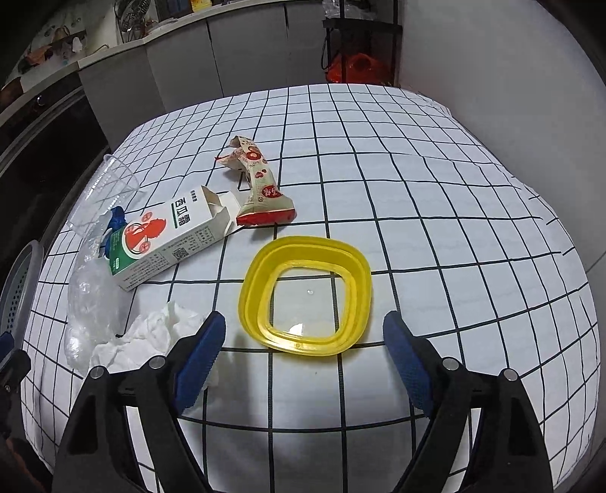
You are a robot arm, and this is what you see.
Operator: Is the surface at (171, 218) nearer to the camera than the surface at (265, 430), or the other way round?
Robot: The surface at (265, 430) is closer to the camera.
Operator: Could you check which is nearer to the camera, the surface at (178, 259) or the surface at (214, 399)?
Robot: The surface at (214, 399), I think.
Operator: The surface at (433, 208) — depth?
Robot: Roughly 17.7 cm from the viewpoint.
Operator: Which has the larger distance to the camera, the surface at (149, 250) or the surface at (247, 448)?
Robot: It would be the surface at (149, 250).
Operator: Measure how far the surface at (178, 259) and the surface at (247, 448) are from each other.
Robot: It comes to 14.0 cm.
Operator: Between the surface at (214, 399) and the surface at (171, 218), what's the distance?
Robot: Approximately 13.1 cm.
